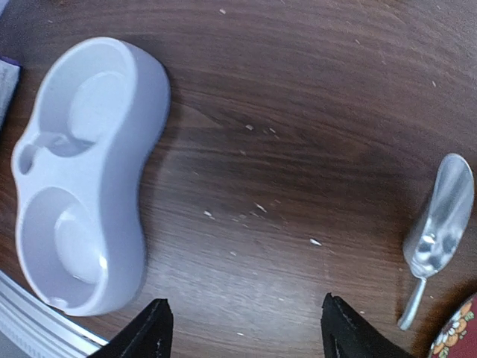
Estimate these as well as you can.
Q1. What distance is the metal scoop from the robot's fingertips?
(1) 0.180 metres
(2) 0.367 metres
A1. 1

